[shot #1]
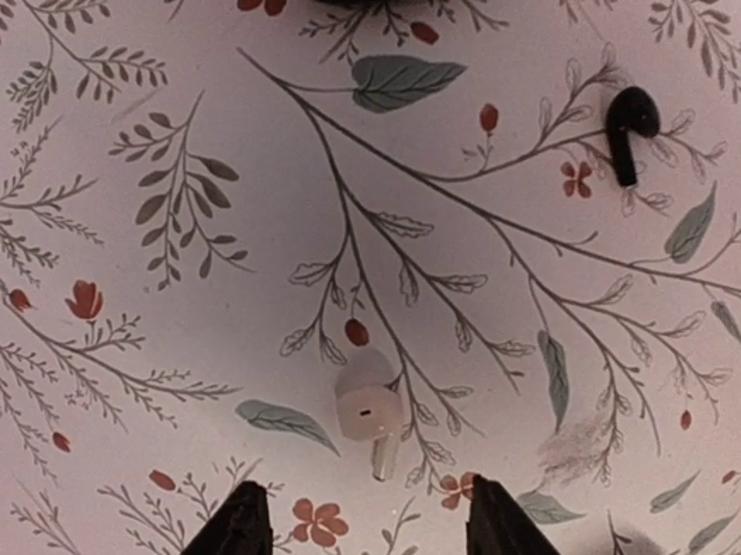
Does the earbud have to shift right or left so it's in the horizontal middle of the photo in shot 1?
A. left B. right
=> A. left
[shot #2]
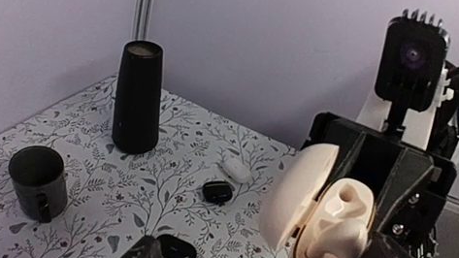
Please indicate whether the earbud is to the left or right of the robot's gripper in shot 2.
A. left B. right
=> B. right
